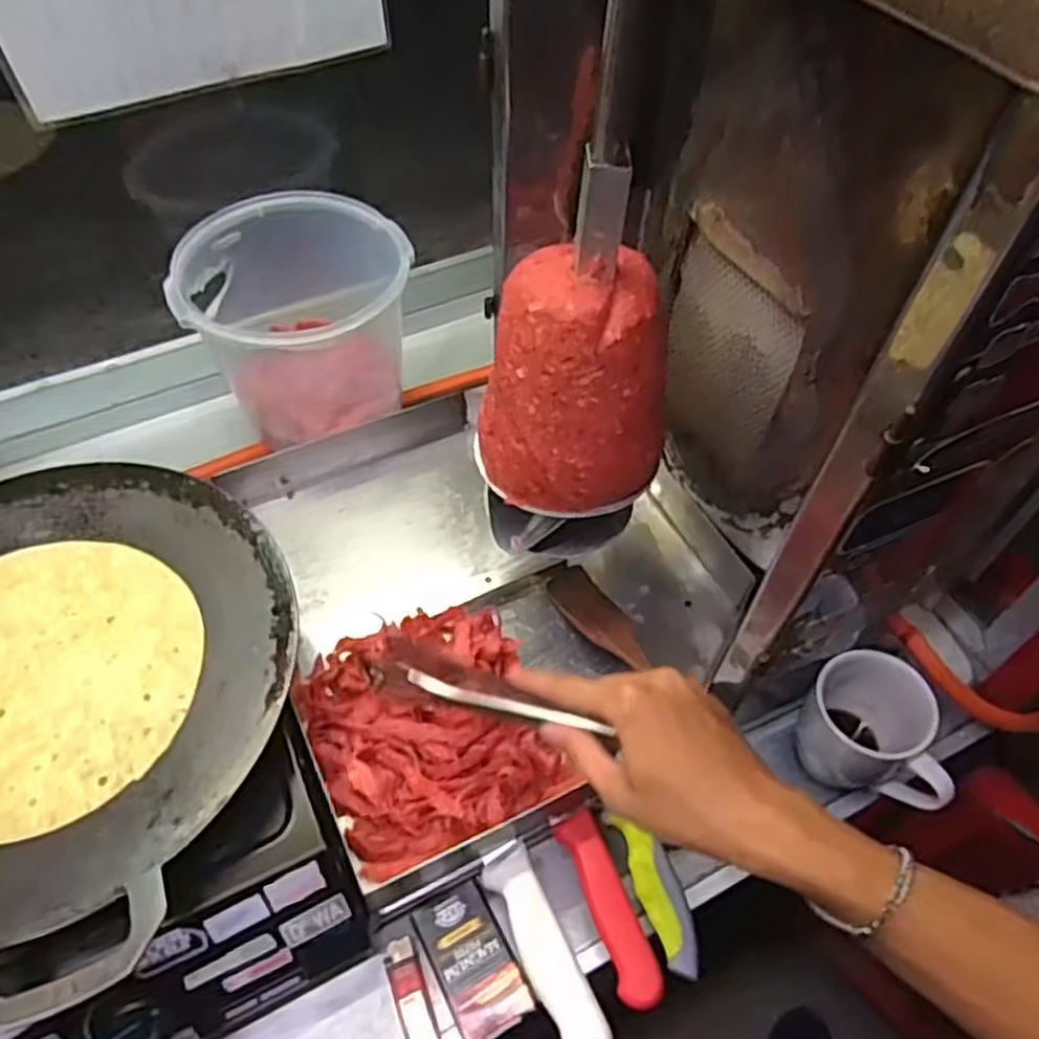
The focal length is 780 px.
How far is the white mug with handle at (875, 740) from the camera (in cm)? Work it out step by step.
Opposite edges: (879, 651), (879, 794)
Real size ≈ 10.8 cm
Apparent size = 794 - 651 = 143 px
Depth = focal length · real size / apparent size = 780 · 10.8 / 143 = 58.9 cm
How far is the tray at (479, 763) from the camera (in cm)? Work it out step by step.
Opposite edges: (323, 782), (625, 664)
Real size ≈ 25.0 cm
Apparent size = √((625 - 323)² + (782 - 664)²) = 324 px
Depth = focal length · real size / apparent size = 780 · 25.0 / 324 = 60.2 cm
